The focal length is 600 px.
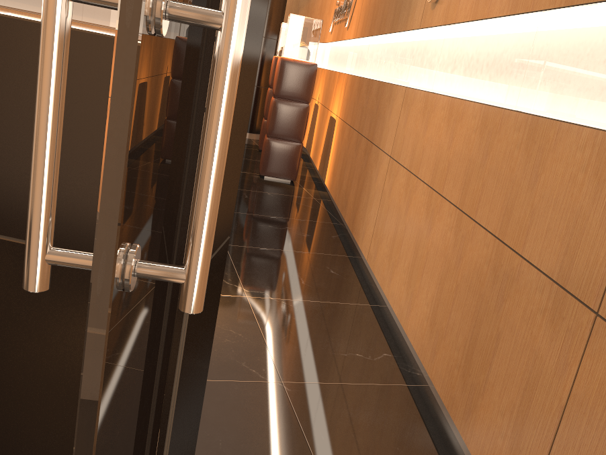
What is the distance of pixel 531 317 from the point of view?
2109 millimetres

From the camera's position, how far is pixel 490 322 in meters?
2.41

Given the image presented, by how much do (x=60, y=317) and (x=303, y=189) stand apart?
5.91m

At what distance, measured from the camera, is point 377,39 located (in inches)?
221

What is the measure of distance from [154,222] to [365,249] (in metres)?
4.08

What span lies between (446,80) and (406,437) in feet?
6.53

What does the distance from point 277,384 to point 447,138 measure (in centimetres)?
159

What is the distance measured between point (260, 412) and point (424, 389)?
0.94 meters

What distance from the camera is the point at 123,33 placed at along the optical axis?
1.51 feet

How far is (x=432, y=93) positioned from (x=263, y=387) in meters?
2.04

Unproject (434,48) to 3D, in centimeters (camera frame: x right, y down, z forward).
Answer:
(83, -113, 377)

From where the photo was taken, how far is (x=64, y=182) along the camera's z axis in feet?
4.62

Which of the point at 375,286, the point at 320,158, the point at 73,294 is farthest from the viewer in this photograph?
the point at 320,158

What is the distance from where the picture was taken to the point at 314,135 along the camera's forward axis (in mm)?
9302

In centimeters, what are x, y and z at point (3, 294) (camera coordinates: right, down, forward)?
(-75, 17, 150)

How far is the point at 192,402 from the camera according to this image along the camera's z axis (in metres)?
1.77

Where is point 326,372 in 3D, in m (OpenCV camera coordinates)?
(0.12, 0.74, 3.04)

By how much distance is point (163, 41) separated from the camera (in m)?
0.58

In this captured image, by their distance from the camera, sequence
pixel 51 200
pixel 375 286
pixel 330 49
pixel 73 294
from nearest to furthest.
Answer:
pixel 51 200 → pixel 73 294 → pixel 375 286 → pixel 330 49

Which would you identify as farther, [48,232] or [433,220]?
[433,220]

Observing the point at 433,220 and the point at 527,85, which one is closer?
the point at 527,85

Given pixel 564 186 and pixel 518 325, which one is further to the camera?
pixel 518 325

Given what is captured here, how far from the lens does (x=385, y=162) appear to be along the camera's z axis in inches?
179
